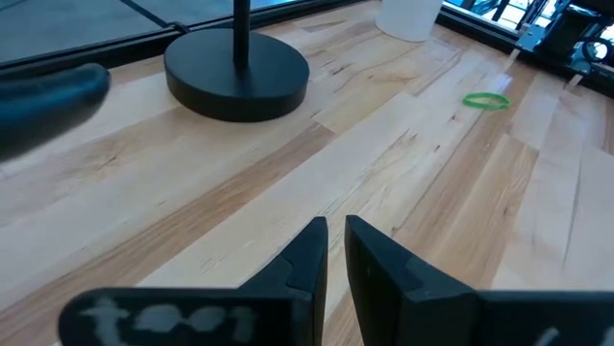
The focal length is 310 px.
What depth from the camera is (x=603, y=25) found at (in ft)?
1.67

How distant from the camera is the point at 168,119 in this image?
29.4 cm

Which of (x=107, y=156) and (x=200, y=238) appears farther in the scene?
(x=107, y=156)

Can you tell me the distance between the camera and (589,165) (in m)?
0.37

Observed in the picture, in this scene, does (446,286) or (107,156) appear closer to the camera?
(446,286)

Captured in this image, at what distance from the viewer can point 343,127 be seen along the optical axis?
335 millimetres

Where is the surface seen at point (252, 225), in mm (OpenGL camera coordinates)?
(-40, -39, -231)

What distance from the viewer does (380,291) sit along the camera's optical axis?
0.07 metres

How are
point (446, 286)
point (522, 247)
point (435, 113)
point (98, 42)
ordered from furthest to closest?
point (435, 113)
point (98, 42)
point (522, 247)
point (446, 286)

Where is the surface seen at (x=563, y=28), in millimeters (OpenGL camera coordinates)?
(446, 251, -539)

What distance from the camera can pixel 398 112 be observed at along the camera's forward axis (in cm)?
37.5

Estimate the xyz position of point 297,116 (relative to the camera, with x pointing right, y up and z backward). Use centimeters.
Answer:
(-1.0, 5.9, -33.3)

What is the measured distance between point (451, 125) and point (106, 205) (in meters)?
0.36

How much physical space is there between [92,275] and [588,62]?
764mm

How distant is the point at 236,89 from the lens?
0.985 feet

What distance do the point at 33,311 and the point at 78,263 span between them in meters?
0.03

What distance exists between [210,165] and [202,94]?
0.243 ft

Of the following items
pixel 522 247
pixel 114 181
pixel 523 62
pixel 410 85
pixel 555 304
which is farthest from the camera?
pixel 523 62

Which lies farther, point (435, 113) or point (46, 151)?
point (435, 113)

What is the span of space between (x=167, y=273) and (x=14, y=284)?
80 millimetres

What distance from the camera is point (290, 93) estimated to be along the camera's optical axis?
0.32m

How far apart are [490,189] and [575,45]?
1.447 ft

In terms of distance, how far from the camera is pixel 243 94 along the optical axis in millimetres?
297
